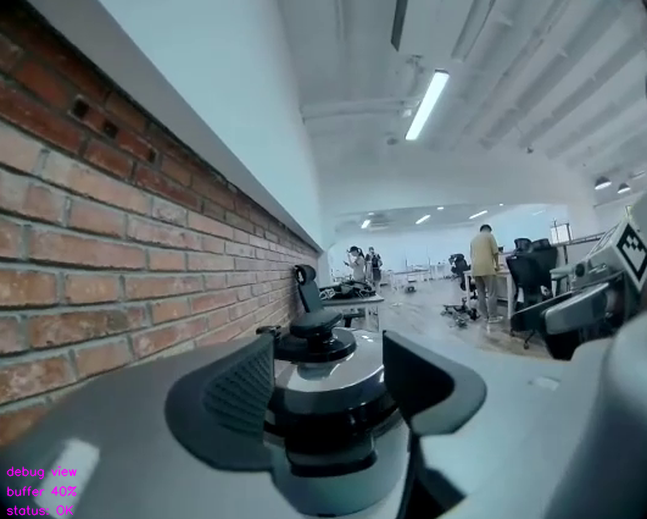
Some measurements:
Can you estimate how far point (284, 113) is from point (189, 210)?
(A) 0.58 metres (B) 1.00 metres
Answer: B
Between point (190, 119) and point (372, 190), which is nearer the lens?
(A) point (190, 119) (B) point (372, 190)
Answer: A
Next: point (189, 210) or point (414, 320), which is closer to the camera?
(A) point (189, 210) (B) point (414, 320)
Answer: A
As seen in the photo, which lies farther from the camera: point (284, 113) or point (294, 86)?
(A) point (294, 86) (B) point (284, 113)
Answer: A
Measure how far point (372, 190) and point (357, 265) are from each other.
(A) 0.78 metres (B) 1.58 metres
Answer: B
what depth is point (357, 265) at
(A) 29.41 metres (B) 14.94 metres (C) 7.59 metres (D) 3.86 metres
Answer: D
